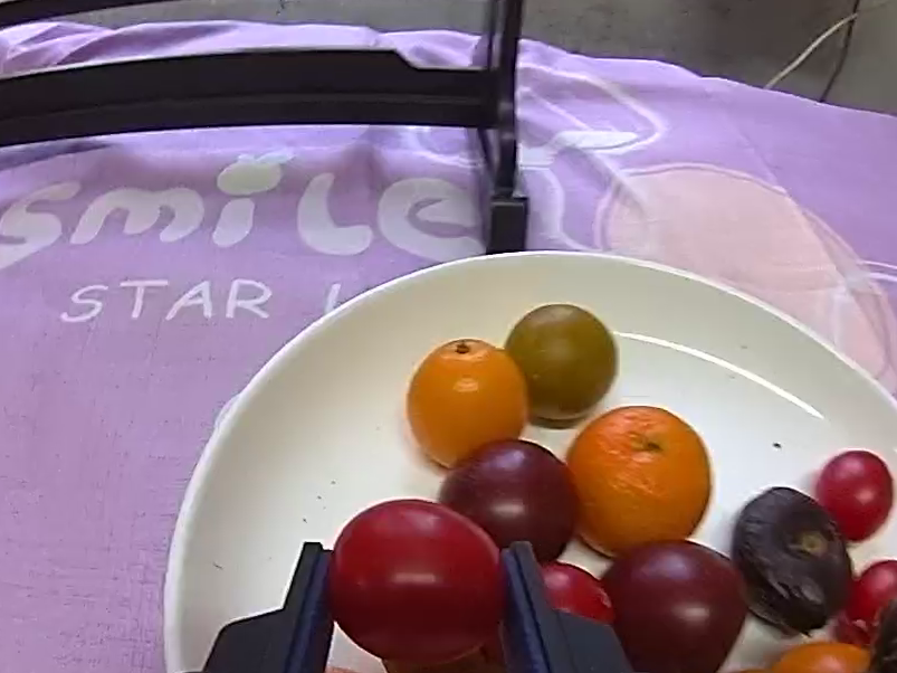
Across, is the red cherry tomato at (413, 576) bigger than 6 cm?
no

